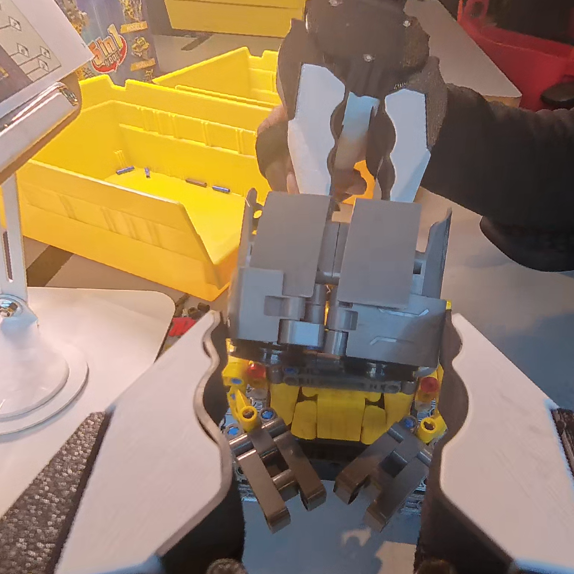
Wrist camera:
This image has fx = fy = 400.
**Which has the lower depth value, the surface at x=529, y=346 or the surface at x=160, y=487?
A: the surface at x=160, y=487 B: the surface at x=529, y=346**
A: the surface at x=160, y=487

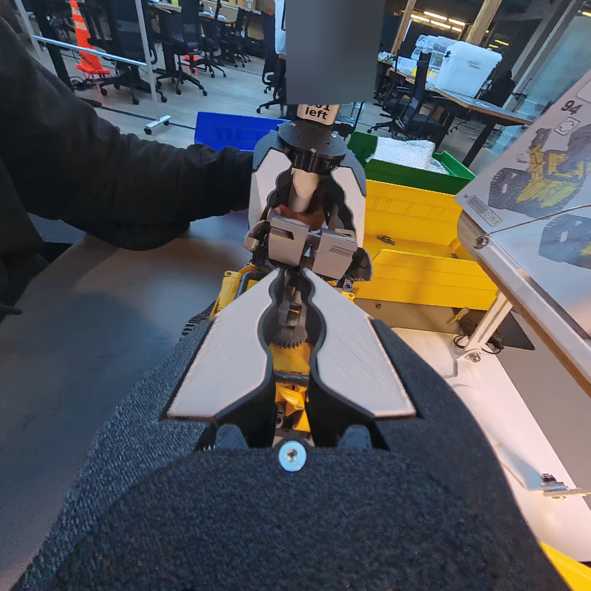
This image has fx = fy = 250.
**Which has the lower depth value, the surface at x=508, y=74 or the surface at x=98, y=30?
A: the surface at x=508, y=74 B: the surface at x=98, y=30**
B: the surface at x=98, y=30

